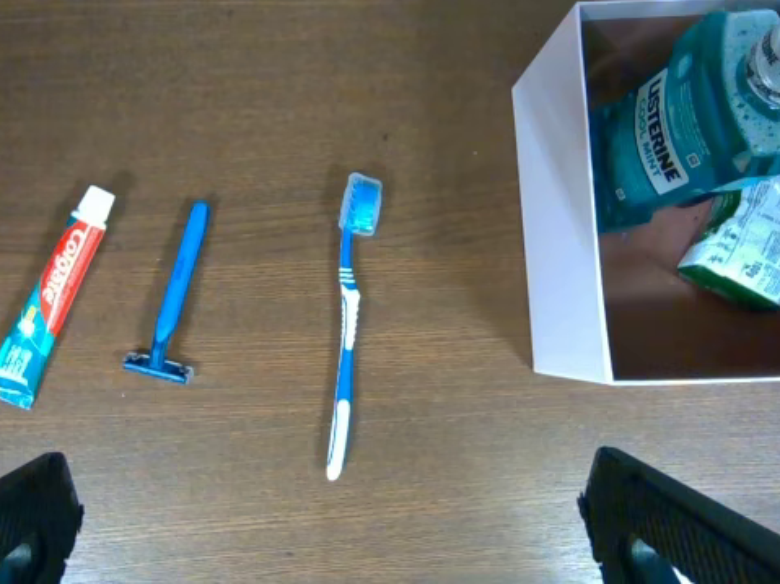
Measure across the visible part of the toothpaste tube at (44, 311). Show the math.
Real size ≈ 14.1 cm
Edges: (1, 398), (105, 192)
Size in the image = √((105 - 1)² + (398 - 192)²) = 231 px
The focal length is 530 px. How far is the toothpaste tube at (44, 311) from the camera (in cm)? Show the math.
Depth = focal length · real size / size in the image = 530 · 14.1 / 231 = 32.4 cm
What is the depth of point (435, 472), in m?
0.329
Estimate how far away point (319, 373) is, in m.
0.334
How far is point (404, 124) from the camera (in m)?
0.351
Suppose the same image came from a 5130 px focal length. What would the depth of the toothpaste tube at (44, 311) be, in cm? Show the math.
Depth = focal length · real size / size in the image = 5130 · 14.1 / 231 = 313.1 cm
